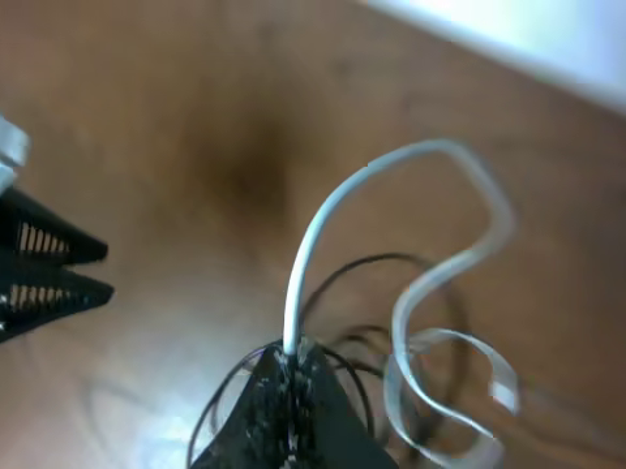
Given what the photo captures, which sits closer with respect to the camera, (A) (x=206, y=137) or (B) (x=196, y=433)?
(B) (x=196, y=433)

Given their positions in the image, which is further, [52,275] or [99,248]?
[99,248]

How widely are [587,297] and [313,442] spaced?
1.437 ft

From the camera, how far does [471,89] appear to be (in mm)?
479

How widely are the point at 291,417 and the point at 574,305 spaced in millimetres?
427

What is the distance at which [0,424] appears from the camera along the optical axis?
1.466ft

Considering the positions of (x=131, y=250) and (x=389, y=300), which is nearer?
(x=389, y=300)

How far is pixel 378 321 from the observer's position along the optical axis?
1.412 ft

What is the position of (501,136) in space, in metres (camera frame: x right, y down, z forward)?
(0.199, -0.104, 0.463)

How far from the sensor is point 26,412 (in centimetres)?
44.7

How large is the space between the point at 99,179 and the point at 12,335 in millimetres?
311

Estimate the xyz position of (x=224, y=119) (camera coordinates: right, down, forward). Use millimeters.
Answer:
(-107, -140, 506)

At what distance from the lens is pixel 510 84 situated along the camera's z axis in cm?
47.5

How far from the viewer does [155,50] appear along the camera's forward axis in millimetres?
544

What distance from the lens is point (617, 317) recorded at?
0.41 m

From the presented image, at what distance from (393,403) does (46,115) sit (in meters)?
0.56

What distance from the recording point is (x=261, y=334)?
43.9cm
